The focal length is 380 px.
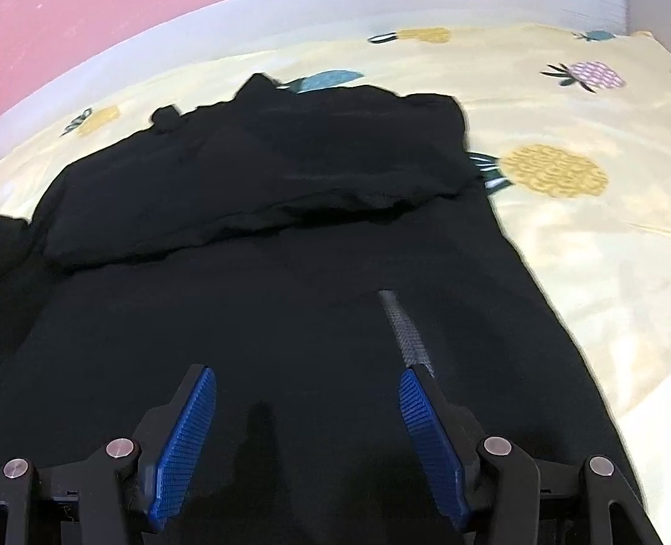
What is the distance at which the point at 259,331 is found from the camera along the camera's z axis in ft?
0.625

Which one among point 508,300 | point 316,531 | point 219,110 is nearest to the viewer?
point 316,531

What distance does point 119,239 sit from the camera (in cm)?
27.9

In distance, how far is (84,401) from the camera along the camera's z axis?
0.167 metres

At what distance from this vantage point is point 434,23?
0.718m

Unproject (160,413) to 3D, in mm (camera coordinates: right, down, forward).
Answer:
(-43, 36, 83)

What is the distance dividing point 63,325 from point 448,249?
27.0 centimetres

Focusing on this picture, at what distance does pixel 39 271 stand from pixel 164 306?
19.3cm

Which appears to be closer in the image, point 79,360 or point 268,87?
point 79,360

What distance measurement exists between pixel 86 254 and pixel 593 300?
394mm

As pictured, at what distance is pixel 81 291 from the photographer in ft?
0.818

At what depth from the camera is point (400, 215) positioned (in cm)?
25.5

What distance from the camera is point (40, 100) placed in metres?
0.707

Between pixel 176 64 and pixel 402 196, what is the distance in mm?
773

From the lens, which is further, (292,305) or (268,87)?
(268,87)

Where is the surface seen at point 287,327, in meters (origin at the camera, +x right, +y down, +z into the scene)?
(-0.024, 0.028, 0.191)

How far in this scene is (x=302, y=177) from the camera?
0.267 m

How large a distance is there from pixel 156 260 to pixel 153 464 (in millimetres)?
229

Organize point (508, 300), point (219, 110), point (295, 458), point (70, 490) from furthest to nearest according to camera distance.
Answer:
point (219, 110)
point (508, 300)
point (295, 458)
point (70, 490)

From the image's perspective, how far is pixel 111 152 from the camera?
1.423 feet

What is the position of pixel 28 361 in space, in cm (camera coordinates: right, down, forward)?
(-21.5, 6.3, 19.7)

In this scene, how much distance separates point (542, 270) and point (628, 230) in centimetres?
10.8

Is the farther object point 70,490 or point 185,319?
point 185,319
